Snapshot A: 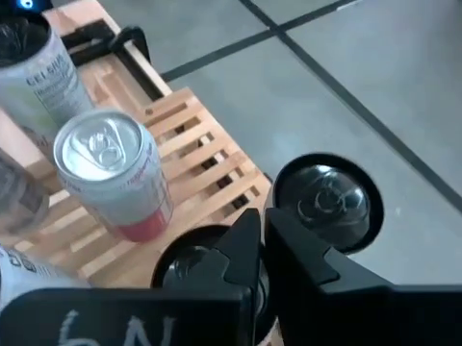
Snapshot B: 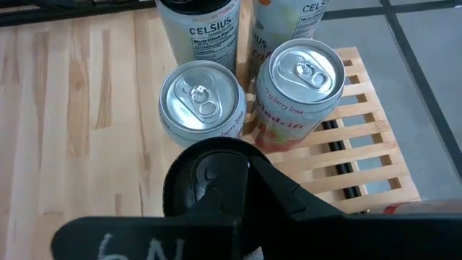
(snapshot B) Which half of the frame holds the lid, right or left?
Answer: right
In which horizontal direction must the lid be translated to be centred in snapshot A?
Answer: right
